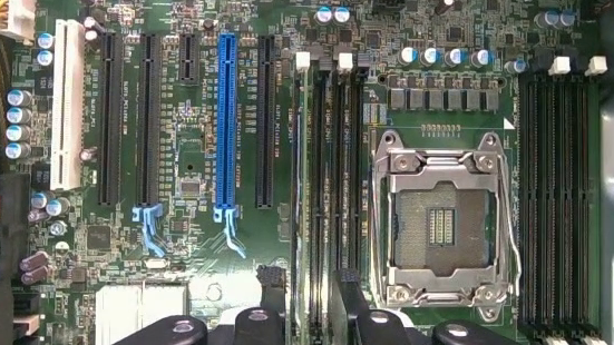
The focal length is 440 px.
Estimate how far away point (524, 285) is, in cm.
23.5
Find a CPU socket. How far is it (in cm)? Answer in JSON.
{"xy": [440, 240], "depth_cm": 23.5}
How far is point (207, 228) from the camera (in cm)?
23.3
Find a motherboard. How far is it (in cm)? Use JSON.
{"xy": [307, 118], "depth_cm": 23.5}
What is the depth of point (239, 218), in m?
0.234
